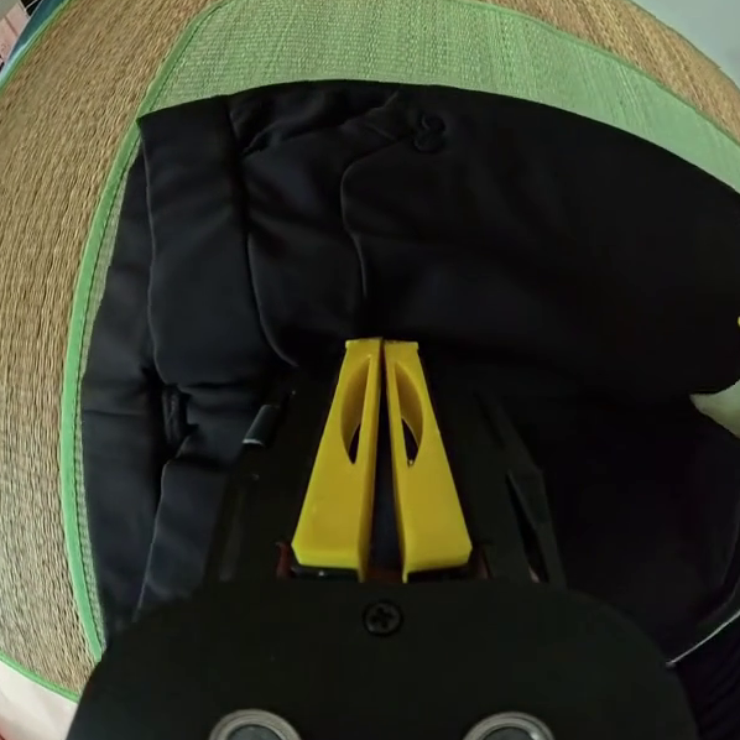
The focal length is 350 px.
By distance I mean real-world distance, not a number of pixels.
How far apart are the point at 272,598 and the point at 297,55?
331 mm

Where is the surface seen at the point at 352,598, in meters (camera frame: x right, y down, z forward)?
(-0.003, 0.038, 0.051)

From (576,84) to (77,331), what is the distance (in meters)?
0.472

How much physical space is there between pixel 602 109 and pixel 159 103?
400 mm

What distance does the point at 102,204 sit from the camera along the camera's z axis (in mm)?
185

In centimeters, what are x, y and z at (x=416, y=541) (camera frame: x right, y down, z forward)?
(0.9, 3.4, 6.5)

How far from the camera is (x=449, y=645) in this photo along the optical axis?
0.144 feet

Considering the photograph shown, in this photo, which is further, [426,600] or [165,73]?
[165,73]

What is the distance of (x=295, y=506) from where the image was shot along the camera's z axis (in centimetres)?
7.1

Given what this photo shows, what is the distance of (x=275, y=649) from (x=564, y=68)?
0.447 meters

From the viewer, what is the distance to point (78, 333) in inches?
7.05

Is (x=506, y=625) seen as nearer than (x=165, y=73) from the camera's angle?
Yes

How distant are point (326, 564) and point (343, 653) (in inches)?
0.80

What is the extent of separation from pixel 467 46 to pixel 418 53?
0.175 feet

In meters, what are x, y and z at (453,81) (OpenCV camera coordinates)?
(0.066, -0.233, 0.218)

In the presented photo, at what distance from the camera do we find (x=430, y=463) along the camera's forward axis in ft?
0.261

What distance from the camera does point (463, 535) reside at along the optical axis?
6.4cm

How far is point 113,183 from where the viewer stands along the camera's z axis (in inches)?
7.34

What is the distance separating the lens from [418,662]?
0.042m

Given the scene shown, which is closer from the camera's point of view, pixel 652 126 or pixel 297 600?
pixel 297 600

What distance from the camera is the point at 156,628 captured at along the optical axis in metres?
0.044
